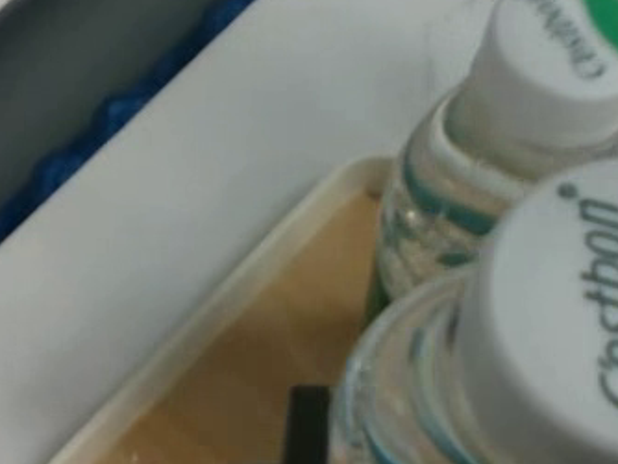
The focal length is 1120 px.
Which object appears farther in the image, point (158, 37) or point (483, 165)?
point (158, 37)

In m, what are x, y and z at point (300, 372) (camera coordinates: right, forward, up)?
(-0.003, 0.371, -0.047)

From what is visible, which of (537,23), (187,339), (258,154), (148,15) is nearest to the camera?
(537,23)

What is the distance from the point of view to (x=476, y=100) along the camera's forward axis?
8.51 inches

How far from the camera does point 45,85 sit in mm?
623

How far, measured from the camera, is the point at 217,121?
42.4 cm

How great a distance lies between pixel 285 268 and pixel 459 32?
129mm

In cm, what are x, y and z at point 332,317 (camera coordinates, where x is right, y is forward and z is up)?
(0.8, 38.2, -2.9)

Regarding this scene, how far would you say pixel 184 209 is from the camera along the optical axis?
0.41m

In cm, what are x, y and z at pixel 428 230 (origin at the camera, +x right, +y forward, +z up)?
(2.6, 24.6, 0.0)

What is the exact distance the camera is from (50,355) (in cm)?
37.6

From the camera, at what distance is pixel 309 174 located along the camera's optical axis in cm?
41.4

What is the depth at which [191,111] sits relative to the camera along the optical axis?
42.5cm

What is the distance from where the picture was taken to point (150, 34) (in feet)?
2.23

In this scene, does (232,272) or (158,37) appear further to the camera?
(158,37)

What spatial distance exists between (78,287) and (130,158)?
5.5 cm

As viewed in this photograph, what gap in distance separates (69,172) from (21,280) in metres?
0.25

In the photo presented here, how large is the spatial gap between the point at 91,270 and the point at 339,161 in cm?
10.0

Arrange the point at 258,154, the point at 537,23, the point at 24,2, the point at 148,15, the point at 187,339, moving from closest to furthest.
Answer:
1. the point at 537,23
2. the point at 187,339
3. the point at 258,154
4. the point at 24,2
5. the point at 148,15

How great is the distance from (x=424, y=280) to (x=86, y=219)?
0.18 meters

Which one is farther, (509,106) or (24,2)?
(24,2)

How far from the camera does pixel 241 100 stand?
1.406 feet

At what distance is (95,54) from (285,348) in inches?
12.89
